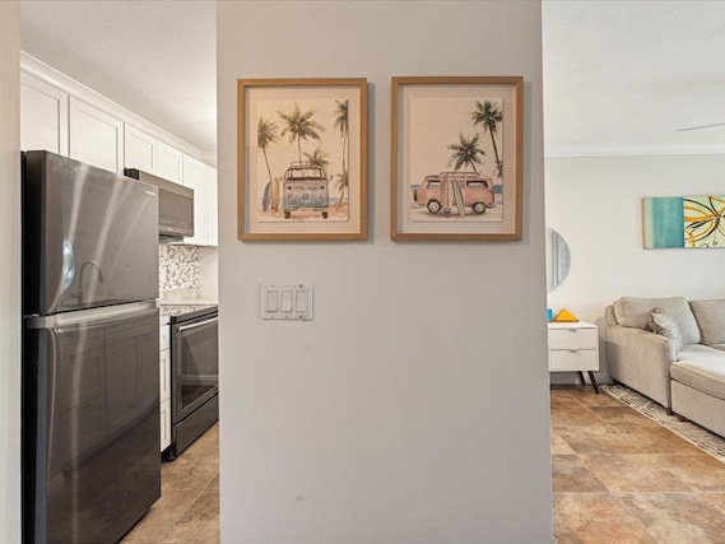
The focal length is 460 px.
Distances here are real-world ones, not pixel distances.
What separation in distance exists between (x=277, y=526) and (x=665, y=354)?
353cm

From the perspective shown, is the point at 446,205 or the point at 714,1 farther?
the point at 714,1

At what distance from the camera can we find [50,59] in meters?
2.62

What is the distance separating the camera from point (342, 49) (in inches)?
56.4

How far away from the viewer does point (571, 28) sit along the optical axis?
7.72ft

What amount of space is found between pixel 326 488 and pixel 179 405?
201cm

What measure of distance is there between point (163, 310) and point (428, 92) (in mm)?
2593

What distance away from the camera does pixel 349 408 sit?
144 cm

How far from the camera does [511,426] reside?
1.42 m

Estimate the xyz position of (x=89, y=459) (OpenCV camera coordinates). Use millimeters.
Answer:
(-1097, 755, 1891)

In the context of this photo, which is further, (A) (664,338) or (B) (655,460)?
(A) (664,338)

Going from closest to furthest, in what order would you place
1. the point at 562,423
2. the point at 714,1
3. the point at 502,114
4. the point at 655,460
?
1. the point at 502,114
2. the point at 714,1
3. the point at 655,460
4. the point at 562,423

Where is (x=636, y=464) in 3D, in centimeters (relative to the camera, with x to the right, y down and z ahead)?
(170, 119, 280)

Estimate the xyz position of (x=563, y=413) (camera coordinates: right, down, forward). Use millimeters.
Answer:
(1698, 1191, 3824)

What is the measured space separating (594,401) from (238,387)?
3.75 metres

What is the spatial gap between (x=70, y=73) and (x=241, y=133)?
2.10 meters

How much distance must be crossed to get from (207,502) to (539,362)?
1971mm

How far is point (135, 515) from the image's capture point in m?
2.21

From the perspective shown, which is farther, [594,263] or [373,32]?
[594,263]

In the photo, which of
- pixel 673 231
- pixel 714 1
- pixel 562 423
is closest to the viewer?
pixel 714 1

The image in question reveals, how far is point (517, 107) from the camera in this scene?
1.39 m

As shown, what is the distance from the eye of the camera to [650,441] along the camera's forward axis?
10.3 ft

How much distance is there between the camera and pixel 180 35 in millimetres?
2353
